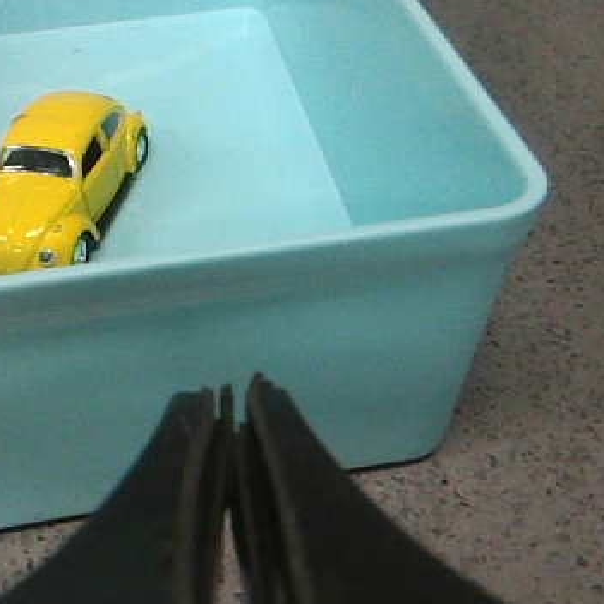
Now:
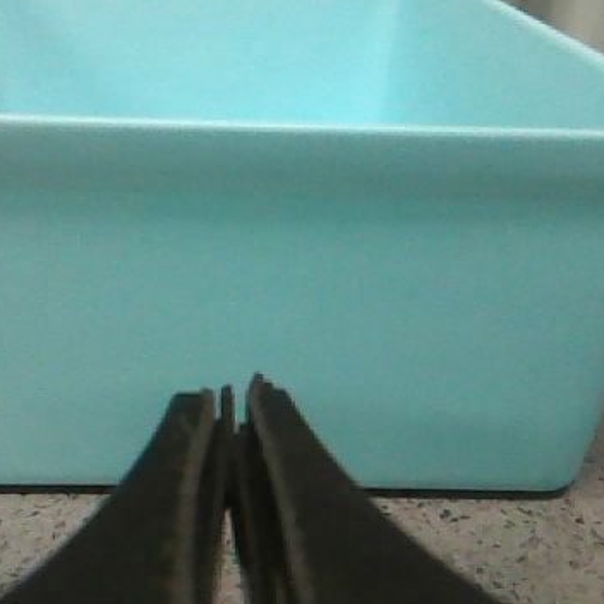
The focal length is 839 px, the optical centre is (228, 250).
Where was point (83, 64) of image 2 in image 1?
out of view
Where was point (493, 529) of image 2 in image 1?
hidden
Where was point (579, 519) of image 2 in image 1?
[444, 480]
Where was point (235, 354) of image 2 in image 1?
[117, 427]
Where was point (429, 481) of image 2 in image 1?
hidden
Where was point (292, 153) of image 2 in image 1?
[129, 287]
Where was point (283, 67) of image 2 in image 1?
out of view
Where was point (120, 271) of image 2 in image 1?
out of view
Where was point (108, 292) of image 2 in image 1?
out of view
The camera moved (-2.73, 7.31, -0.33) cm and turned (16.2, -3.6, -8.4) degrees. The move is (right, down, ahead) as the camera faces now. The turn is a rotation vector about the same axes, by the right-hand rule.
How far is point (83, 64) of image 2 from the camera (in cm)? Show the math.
Same point in image 1: out of view, so can't triangulate
Depth by eye: about 46.8 cm
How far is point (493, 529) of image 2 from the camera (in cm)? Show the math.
Same point in image 1: hidden, so can't triangulate
Depth by eye: about 21.0 cm
